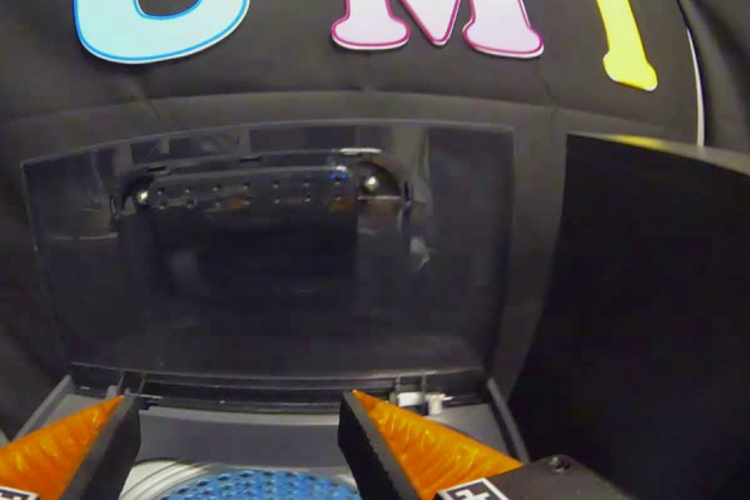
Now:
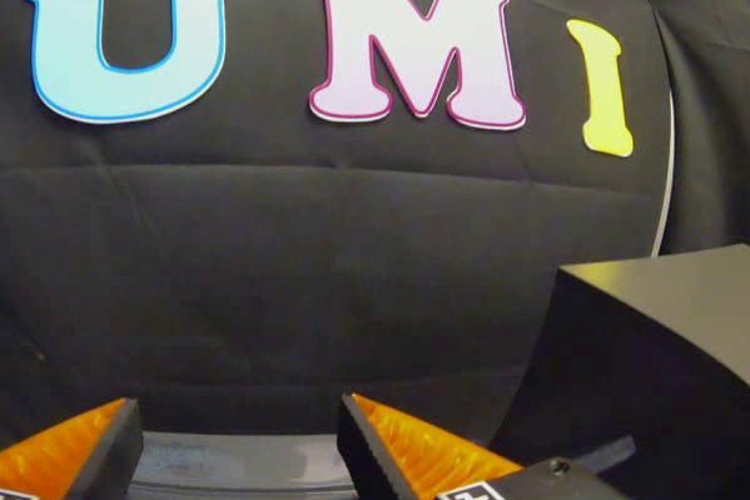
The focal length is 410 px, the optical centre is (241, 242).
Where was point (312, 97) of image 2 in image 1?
[333, 29]
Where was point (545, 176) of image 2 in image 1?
[570, 102]
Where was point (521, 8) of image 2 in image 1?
out of view
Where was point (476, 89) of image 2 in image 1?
[490, 20]
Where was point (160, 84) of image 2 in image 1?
[193, 26]
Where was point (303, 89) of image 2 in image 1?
[324, 23]
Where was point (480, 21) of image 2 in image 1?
out of view
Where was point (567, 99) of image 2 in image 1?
[584, 33]
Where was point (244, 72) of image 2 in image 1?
[268, 11]
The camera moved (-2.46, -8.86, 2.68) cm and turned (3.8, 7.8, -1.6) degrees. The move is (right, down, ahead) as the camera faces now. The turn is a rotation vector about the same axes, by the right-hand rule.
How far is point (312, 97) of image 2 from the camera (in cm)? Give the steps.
Same point in image 1: (333, 29)
Lens distortion: too large to triangulate
Depth by eye ≈ 51.4 cm
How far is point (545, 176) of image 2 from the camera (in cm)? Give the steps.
Same point in image 1: (570, 102)
Lens distortion: too large to triangulate
Depth by eye ≈ 53.4 cm
